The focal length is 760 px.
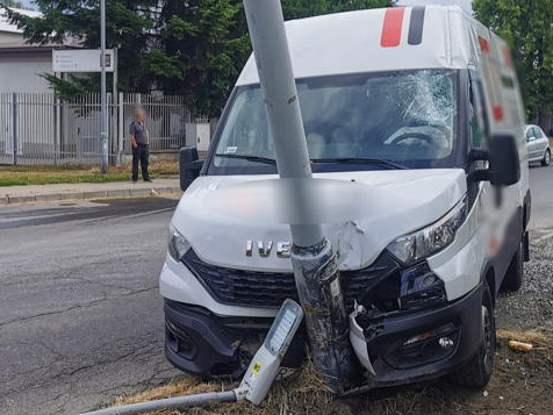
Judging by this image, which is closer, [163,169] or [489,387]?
[489,387]

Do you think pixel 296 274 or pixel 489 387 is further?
pixel 489 387

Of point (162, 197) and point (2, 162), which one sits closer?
point (162, 197)

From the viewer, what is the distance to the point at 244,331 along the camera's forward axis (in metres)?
3.86

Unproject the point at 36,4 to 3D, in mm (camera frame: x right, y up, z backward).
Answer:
(-7051, 5975, -22013)

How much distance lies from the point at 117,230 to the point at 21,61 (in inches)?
752

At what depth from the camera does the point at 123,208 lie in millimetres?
14447

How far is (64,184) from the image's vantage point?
18.5m

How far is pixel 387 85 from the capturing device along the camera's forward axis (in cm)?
474

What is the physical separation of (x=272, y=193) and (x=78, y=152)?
19.9m

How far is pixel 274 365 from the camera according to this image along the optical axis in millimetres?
3681

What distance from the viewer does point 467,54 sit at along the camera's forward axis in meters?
4.94

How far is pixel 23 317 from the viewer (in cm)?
633

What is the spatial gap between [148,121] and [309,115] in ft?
61.7

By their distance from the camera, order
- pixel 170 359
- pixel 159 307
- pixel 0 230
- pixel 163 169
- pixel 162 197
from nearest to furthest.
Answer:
pixel 170 359 → pixel 159 307 → pixel 0 230 → pixel 162 197 → pixel 163 169

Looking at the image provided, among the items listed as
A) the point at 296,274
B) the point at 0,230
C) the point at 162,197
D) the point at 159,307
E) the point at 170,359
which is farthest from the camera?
the point at 162,197

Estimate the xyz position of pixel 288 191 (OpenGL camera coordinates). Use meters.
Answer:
(0.05, 0.07, -3.19)

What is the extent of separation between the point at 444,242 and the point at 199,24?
1913cm

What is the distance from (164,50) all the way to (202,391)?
19795mm

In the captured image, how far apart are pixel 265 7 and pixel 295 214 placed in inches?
36.4

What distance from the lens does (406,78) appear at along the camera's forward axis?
15.6 ft

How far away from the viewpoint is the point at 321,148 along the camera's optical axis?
453cm

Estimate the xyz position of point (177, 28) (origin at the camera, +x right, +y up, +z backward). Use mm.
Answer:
(-2825, 5086, -21375)
